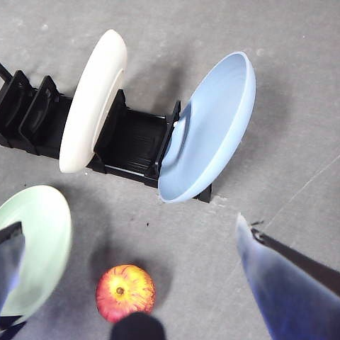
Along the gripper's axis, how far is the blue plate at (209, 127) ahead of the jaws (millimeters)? Estimated 285 millimeters.
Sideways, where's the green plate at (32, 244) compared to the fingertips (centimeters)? It's 15.0 centimeters left.
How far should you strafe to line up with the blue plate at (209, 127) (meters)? Maybe 0.098 meters right.
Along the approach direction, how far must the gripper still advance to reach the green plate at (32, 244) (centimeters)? 29.1 centimeters or so.
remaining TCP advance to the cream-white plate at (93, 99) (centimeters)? Something like 21.7 centimeters.
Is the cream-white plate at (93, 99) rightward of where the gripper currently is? No
